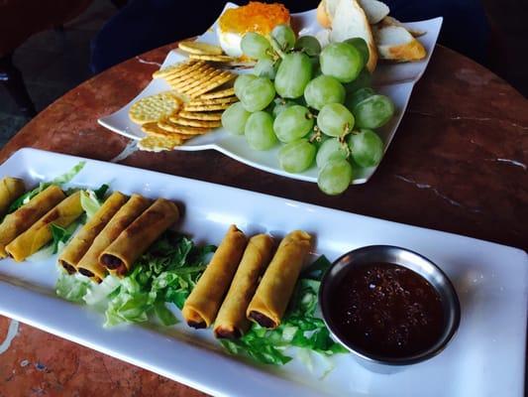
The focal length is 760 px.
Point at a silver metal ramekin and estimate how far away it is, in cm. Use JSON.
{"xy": [406, 263], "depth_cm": 39.2}
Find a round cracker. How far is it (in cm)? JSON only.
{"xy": [155, 107], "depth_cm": 55.6}
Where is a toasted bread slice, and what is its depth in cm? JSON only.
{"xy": [398, 45], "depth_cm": 53.9}
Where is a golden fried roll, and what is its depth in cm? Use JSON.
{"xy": [244, 288], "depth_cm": 41.1}
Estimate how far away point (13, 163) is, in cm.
53.2
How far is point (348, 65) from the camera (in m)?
0.465
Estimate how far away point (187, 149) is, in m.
0.515
